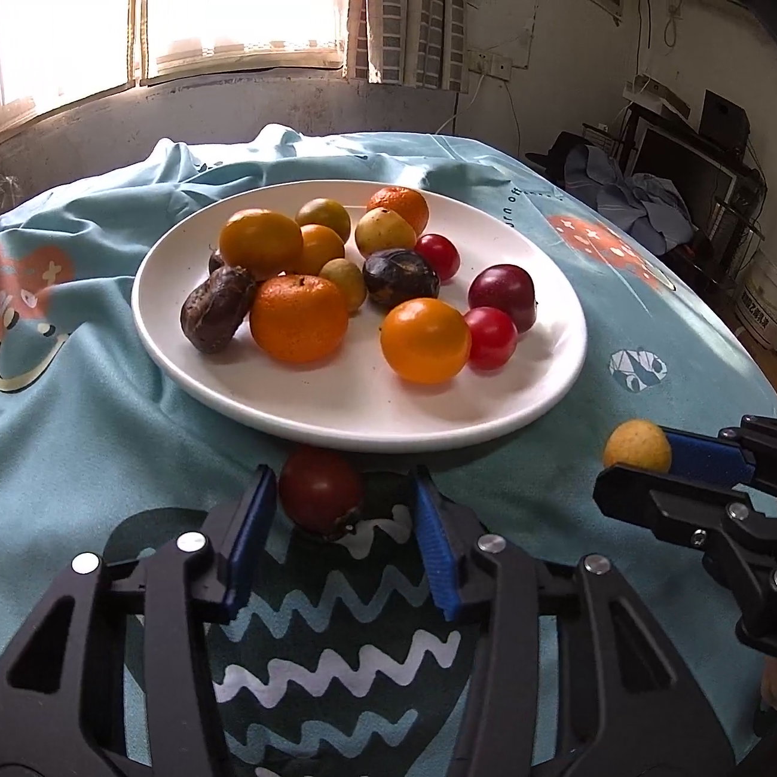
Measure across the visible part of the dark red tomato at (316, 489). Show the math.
Real span ≈ 2.9 cm
Edge pixels: (279, 474), (360, 509)
Apparent span = √((360 - 279)² + (509 - 474)²) = 88 px
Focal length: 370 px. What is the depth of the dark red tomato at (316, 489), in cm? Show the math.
Depth = focal length × real span / apparent span = 370 × 2.9 / 88 = 12.2 cm
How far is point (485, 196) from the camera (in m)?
0.330
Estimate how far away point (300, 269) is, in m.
0.189
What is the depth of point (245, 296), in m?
0.149
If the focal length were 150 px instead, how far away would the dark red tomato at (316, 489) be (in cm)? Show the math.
Depth = focal length × real span / apparent span = 150 × 2.9 / 88 = 4.9 cm
